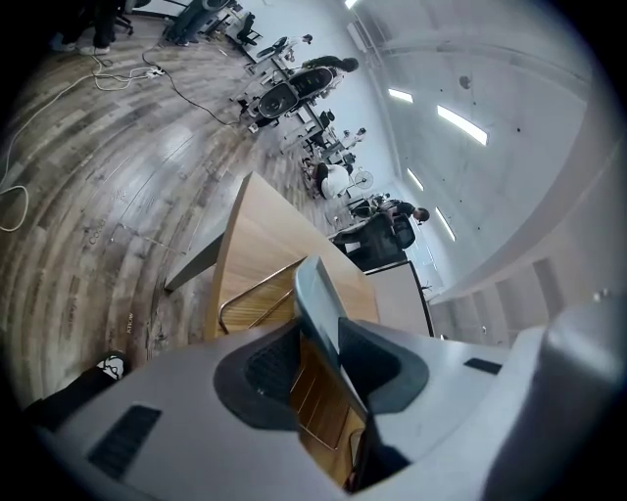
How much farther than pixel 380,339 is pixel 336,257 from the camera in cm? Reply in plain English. Taking pixel 380,339 as the reference, pixel 336,257 is farther away by 32.7 cm.
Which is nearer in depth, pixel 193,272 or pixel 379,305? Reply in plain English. In this photo, of pixel 193,272 and pixel 379,305, the one closer to the camera is pixel 193,272.
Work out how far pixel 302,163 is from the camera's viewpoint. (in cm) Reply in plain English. The range from the camera to pixel 302,163 is 268.0 cm.
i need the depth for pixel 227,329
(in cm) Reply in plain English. From the lens, pixel 227,329 is about 10.5 cm away.
